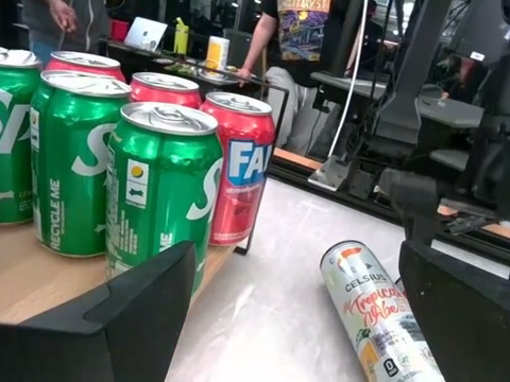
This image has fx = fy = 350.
Is the closest approach of the TCP's axis to the red can at pixel (245,132) within 5 centimeters?
Yes

What's the offset between my fingertips and the drink can at pixel (78,115), per axis of my own frame?
12.0 centimeters left, 3.1 centimeters up, 10.8 centimeters forward

If the end effector travels 30 centimeters straight along where it's pointed, does it stop short of the red can at pixel (245,132)?
No

